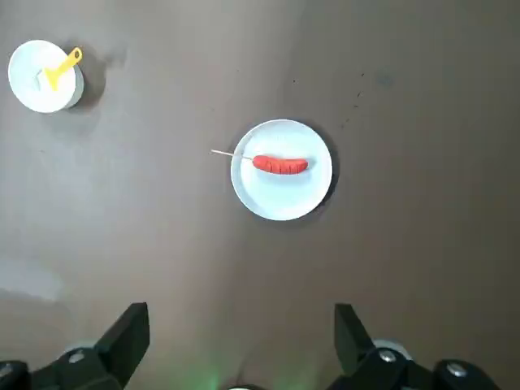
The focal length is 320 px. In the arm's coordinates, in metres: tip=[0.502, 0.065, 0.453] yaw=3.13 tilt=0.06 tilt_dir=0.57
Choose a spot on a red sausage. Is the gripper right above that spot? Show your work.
Red sausage: pixel (270, 164)
Where the gripper would land: (268, 190)
Gap right in the picture ≈ 0.004 m
Gap up in the picture ≈ 0.051 m
Picture right, in the arm's axes = (cos(yaw), sin(yaw)) = (cos(3.13), sin(3.13)) = (-1.000, 0.012)
Picture up, in the arm's axes = (-sin(yaw), cos(yaw)) = (-0.012, -1.000)
Move = gap right * picture right + gap up * picture up = 0.004 * (-1.000, 0.012) + 0.051 * (-0.012, -1.000) = (-0.005, -0.051) m
New position = tip + move = (0.502, 0.065) + (-0.005, -0.051) = (0.497, 0.014) m
Length of the move = sqrt((-0.005)^2 + (-0.051)^2) = 0.051 m
Lined up (within 0.02 m)? 0.051 >= 0.02, so no
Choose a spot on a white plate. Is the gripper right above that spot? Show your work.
White plate: pixel (275, 197)
Where the gripper would land: (268, 190)
Gap right in the picture ≈ 0.013 m
Gap up in the picture ≈ -0.012 m
Picture right, in the arm's axes = (cos(yaw), sin(yaw)) = (cos(3.13), sin(3.13)) = (-1.000, 0.012)
Picture up, in the arm's axes = (-sin(yaw), cos(yaw)) = (-0.012, -1.000)
Move = gap right * picture right + gap up * picture up = 0.013 * (-1.000, 0.012) + (-0.012) * (-0.012, -1.000) = (-0.013, 0.012) m
New position = tip + move = (0.502, 0.065) + (-0.013, 0.012) = (0.489, 0.077) m
Length of the move = sqrt((-0.013)^2 + 0.012^2) = 0.018 m
Lined up (within 0.02 m)? 0.018 < 0.02, so yes
